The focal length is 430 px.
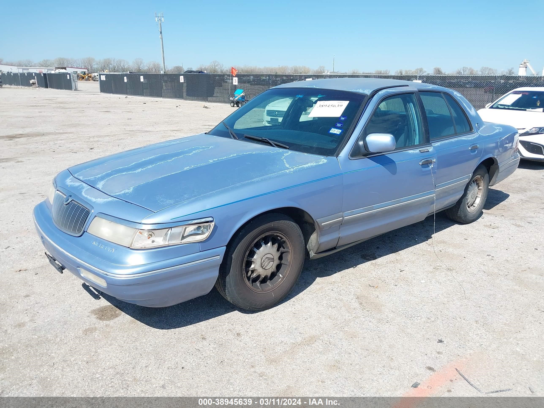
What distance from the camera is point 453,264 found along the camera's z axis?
4266mm

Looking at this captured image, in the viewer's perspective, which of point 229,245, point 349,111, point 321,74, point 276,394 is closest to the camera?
point 276,394

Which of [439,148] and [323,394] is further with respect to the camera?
[439,148]

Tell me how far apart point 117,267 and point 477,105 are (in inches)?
698

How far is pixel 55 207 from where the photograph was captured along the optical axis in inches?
131

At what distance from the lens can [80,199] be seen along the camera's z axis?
10.1 ft

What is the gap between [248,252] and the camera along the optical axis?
122 inches

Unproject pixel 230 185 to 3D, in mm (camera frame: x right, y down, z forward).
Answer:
(-287, -127, 3012)

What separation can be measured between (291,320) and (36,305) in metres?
1.99

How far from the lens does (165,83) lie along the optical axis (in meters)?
33.4

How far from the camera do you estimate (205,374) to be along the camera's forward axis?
8.68 feet

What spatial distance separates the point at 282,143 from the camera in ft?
12.6

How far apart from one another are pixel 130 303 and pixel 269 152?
1.65m

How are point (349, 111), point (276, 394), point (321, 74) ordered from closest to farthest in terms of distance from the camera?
point (276, 394) → point (349, 111) → point (321, 74)

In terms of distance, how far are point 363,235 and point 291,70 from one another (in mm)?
79312

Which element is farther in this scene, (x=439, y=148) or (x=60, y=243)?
(x=439, y=148)

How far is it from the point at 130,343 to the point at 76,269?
0.62 m

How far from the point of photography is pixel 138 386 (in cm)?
254

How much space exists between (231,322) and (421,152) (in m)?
2.42

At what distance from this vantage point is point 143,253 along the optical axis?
8.67 feet

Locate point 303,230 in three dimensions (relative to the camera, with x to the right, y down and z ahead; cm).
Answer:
(25, 22, 353)

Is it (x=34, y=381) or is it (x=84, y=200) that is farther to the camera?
(x=84, y=200)

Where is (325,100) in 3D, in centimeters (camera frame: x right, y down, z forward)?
(50, -97, 405)
